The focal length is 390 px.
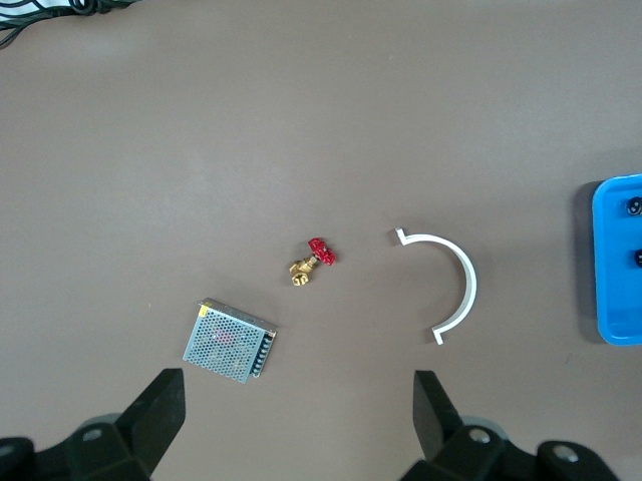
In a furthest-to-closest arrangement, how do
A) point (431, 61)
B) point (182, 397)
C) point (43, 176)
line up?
point (43, 176)
point (431, 61)
point (182, 397)

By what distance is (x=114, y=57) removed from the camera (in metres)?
0.613

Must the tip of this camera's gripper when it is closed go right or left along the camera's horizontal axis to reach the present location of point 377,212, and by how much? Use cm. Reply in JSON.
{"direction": "right", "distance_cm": 9.6}

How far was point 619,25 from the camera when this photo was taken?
1.903 ft

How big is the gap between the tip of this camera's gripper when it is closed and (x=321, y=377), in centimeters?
52.2

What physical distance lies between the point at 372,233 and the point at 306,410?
325mm

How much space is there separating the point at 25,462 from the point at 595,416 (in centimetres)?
80.2

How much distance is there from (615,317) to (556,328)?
9.5 cm

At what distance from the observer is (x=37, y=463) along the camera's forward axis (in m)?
0.100

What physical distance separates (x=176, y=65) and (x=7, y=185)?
0.349 m

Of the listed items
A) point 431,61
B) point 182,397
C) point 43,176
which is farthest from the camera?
point 43,176

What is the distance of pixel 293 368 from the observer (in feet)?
2.167

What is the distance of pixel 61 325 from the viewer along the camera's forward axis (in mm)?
667

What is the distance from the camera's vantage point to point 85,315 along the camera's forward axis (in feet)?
2.175

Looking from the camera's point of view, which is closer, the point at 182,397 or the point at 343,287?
the point at 182,397

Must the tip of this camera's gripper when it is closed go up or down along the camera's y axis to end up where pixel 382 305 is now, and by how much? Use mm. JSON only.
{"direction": "down", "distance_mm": 37}

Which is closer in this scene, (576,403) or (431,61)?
(431,61)

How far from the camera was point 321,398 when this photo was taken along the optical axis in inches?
26.18

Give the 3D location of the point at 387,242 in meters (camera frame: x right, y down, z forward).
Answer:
(0.103, -0.005, 0.630)

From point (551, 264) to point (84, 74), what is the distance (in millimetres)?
810

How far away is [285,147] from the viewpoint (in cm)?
62.0

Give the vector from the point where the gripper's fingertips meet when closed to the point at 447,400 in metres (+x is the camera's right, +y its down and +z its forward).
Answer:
(0.050, -0.012, -0.039)

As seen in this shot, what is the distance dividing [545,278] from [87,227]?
0.759m

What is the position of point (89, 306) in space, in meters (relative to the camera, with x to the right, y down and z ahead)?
(-0.402, 0.105, 0.661)

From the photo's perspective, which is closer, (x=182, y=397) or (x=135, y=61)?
(x=182, y=397)

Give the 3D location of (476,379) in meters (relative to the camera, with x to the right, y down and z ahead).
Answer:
(0.257, 0.227, 0.650)

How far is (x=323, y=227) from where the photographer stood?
63.2cm
